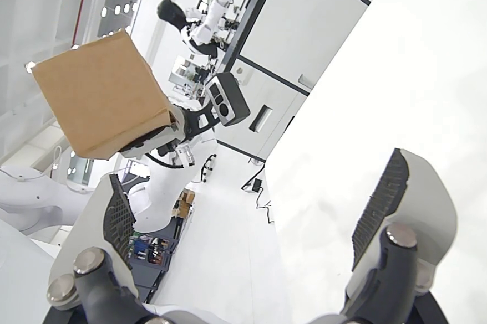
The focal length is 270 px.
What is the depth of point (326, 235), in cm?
46.2
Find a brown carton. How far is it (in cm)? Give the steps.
Pixel: (104, 95)
Opposite edges: (57, 120), (149, 68)
Span in pixels = √((149 − 57)² + (120 − 68)²) = 106 px
Actual span ≈ 8.5 cm
Distance from the camera = focal length × actual span ÷ span in pixels = 270 × 8.5 ÷ 106 = 21.7 cm
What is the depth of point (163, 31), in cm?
555.5
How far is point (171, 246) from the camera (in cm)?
479.9
